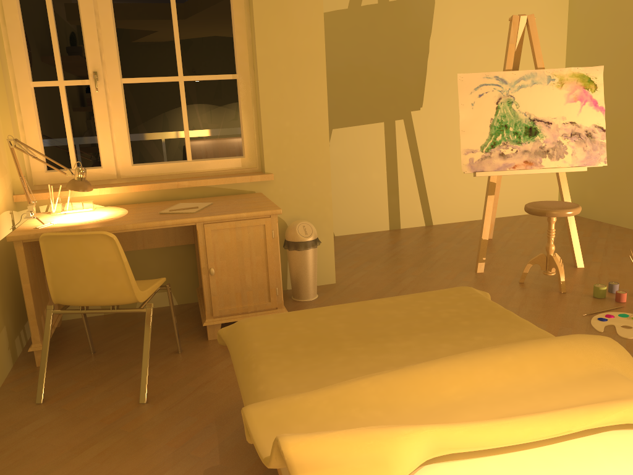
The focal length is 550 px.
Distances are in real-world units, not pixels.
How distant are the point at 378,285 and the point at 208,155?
1.49m

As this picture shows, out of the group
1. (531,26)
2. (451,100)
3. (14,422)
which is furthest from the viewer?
(451,100)

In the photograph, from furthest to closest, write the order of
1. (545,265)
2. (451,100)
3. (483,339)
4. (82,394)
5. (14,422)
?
1. (451,100)
2. (545,265)
3. (82,394)
4. (14,422)
5. (483,339)

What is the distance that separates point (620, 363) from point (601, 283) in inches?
85.8

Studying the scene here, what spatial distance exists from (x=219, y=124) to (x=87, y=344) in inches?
63.7

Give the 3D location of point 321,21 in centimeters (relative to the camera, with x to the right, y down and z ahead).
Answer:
(3, -141, 358)

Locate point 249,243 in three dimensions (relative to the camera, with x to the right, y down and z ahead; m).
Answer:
(-0.38, 0.03, 3.07)

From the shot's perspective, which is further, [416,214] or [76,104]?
[416,214]

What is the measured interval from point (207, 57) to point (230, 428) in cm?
240

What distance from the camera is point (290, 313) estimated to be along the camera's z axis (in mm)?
2303

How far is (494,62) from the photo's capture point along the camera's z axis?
5.48 m

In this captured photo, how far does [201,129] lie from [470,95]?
1.93 m

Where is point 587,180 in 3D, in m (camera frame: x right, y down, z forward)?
(2.75, -0.57, 5.57)

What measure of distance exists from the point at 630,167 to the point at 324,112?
10.3ft

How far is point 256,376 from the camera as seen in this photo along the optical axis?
1808mm

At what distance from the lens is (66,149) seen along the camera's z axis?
3484mm

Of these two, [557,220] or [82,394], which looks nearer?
[82,394]

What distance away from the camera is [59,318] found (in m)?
3.29

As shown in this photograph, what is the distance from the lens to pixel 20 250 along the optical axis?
2.76m

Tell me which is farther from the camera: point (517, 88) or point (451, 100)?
point (451, 100)

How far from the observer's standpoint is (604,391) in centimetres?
159

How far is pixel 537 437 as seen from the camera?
1374 millimetres

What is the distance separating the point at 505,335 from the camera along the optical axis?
199 centimetres
